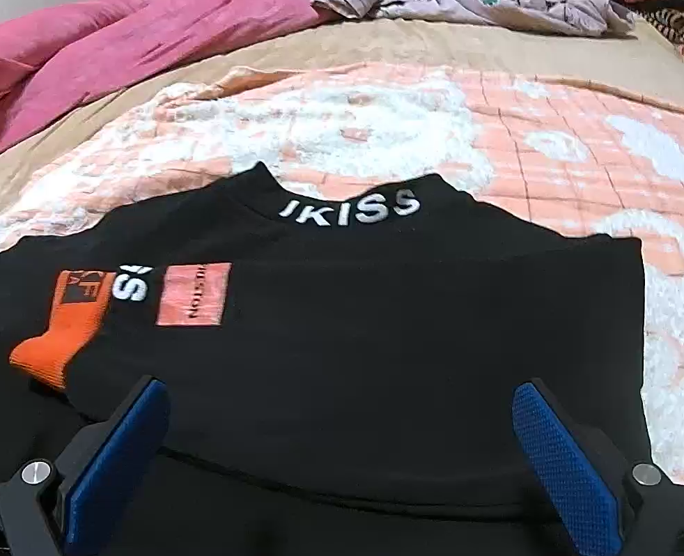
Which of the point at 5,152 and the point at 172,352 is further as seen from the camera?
the point at 5,152

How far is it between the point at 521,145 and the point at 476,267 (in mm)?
187

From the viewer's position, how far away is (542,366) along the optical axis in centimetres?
18.1

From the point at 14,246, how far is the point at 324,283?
0.948 feet

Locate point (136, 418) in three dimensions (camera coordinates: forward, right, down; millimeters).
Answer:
(91, -49, 34)

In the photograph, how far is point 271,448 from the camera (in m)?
0.165

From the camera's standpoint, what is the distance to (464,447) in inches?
6.41

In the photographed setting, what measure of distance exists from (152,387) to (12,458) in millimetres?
164

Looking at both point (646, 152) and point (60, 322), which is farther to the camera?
point (646, 152)

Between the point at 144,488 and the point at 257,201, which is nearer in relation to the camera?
the point at 144,488

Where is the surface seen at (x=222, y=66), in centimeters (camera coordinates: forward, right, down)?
(66.0, -20.9, -36.8)

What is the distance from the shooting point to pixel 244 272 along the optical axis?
0.247m

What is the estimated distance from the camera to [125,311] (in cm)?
23.0

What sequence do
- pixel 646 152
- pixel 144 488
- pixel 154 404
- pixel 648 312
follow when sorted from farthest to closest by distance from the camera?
pixel 646 152
pixel 648 312
pixel 144 488
pixel 154 404

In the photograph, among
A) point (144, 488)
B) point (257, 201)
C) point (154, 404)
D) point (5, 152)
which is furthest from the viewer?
point (5, 152)

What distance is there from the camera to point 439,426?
17.1 centimetres

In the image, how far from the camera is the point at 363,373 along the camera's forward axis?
0.194 m

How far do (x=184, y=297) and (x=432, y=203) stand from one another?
0.546 feet

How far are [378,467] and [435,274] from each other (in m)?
0.111

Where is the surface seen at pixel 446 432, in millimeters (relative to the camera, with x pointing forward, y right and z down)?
(169, 44, 66)

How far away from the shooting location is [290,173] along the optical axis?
13.58 inches

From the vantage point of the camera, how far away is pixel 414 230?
0.258m

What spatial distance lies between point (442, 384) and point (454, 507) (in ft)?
0.190
